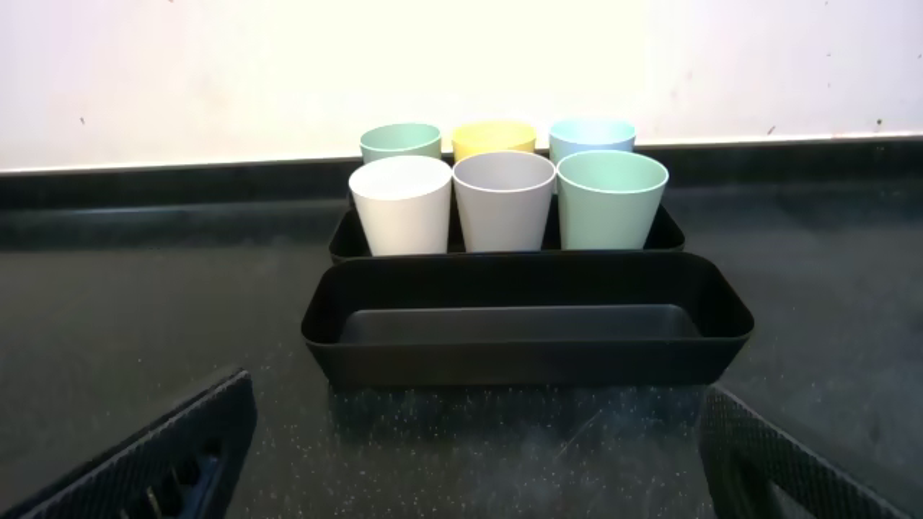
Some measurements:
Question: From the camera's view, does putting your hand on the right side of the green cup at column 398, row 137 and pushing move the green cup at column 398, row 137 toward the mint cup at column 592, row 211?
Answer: No

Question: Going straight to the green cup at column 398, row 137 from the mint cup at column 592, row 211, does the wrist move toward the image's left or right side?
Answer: Left

